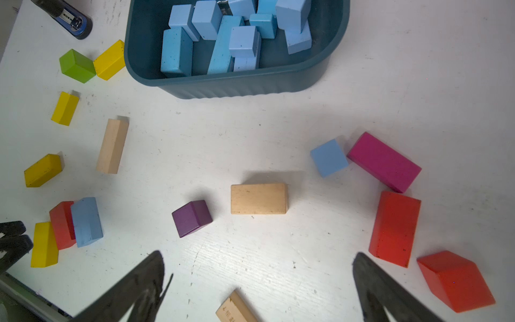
[request] Keeping the pink block seen at (x=383, y=162) visible while masking the purple cube seen at (x=192, y=216), from which side of the image should a card slide in: right or left?
[reply] left
[request] Which would be the incorrect pick if the instruction was 'take the one on the left in this view', the purple cube seen at (x=192, y=216) or the plain wood block seen at (x=110, y=157)?
[reply] the purple cube
[request] If the picture were rotated 90 degrees to the right, would the plain wood block seen at (x=110, y=157) sit above or below the pink block seen at (x=383, y=162)?
[reply] above
